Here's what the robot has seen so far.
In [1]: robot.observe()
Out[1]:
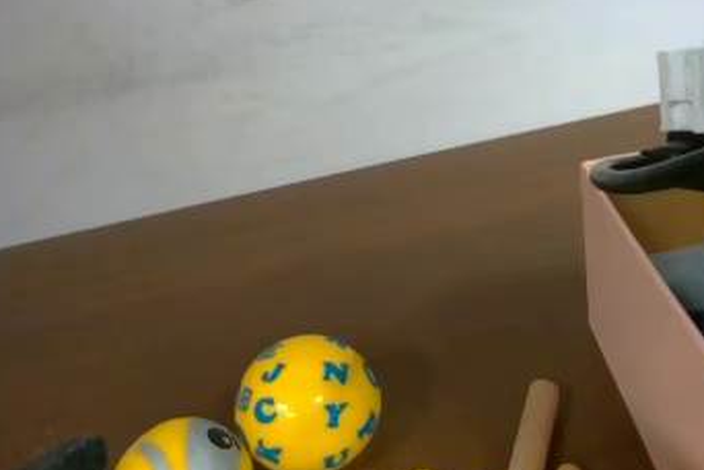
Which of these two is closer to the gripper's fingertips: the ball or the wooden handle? the ball
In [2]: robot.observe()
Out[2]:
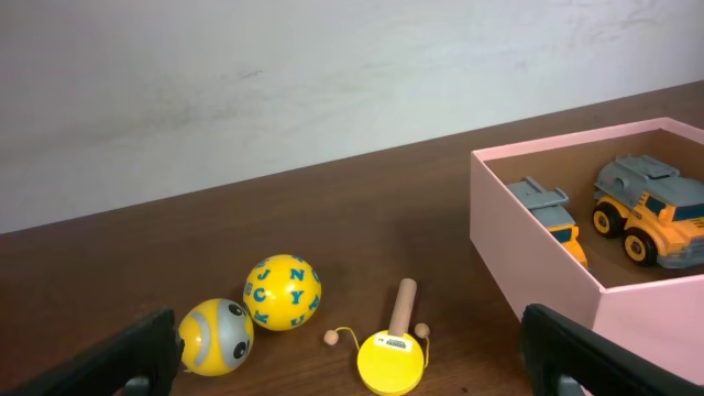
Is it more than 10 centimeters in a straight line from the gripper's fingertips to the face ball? yes
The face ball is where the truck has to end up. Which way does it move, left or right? left
